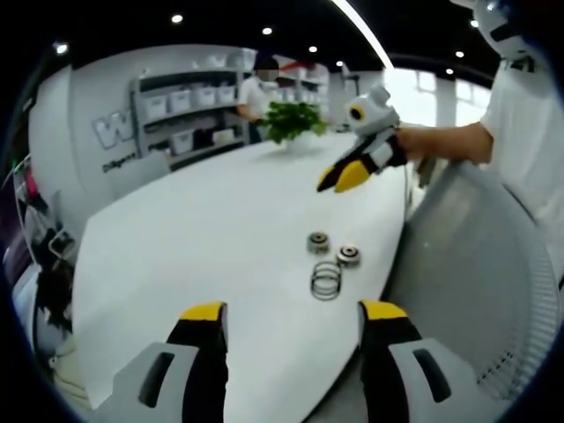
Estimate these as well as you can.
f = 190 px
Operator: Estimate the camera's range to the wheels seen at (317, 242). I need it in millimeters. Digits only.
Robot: 307
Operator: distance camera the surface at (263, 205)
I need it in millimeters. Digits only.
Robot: 481
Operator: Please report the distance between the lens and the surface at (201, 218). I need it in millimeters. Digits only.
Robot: 455
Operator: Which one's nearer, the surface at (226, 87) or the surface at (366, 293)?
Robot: surface at (366, 293)
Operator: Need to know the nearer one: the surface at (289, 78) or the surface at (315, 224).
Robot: surface at (315, 224)
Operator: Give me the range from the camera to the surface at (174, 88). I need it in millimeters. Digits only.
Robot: 1780
